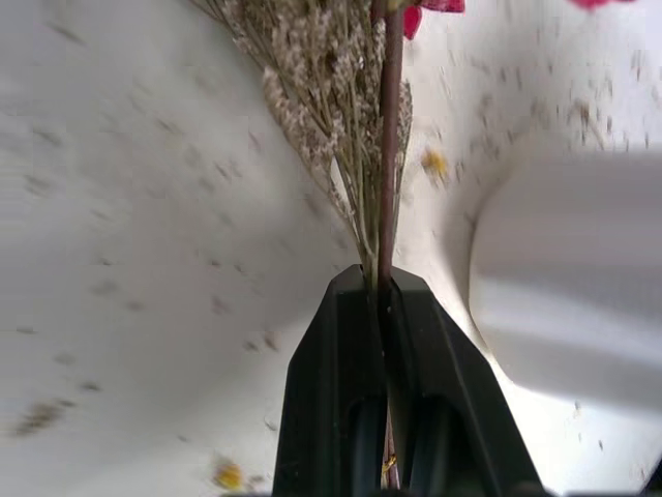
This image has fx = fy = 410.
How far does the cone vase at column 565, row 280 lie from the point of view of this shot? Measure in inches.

4.0

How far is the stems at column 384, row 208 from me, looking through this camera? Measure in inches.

3.2

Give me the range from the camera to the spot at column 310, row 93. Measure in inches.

3.1

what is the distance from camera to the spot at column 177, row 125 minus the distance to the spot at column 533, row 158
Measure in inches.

-2.4

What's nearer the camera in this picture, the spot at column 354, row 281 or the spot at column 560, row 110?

spot at column 354, row 281

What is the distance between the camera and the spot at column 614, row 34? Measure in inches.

6.8

